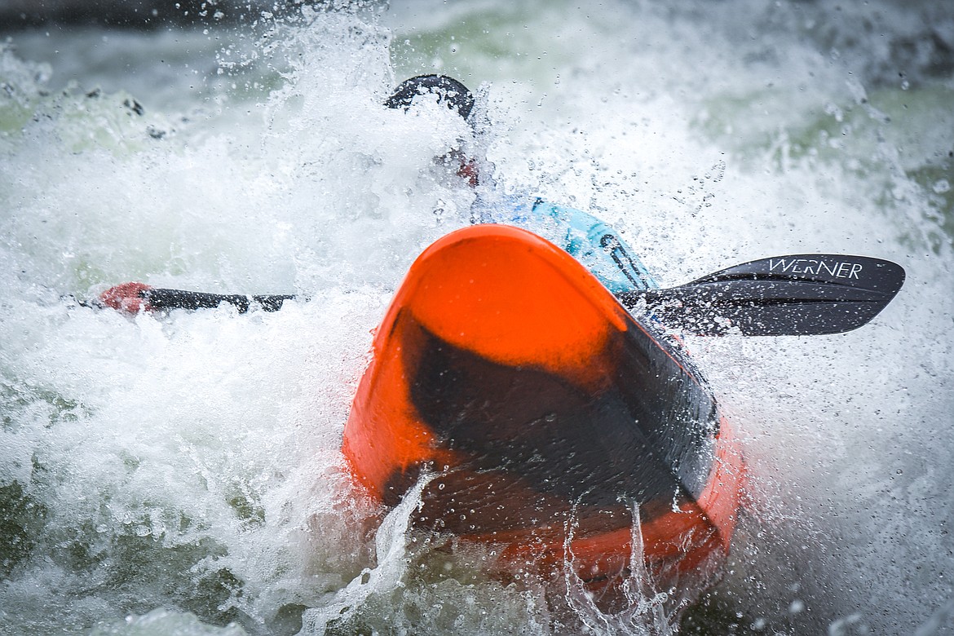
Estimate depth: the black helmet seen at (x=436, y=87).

218.6 cm.

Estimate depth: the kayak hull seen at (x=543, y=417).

131.3 cm.

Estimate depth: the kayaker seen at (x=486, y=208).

198.6 cm.

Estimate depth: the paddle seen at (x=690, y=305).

159.0 cm.

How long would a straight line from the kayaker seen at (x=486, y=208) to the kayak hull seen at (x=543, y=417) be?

78.0 cm.

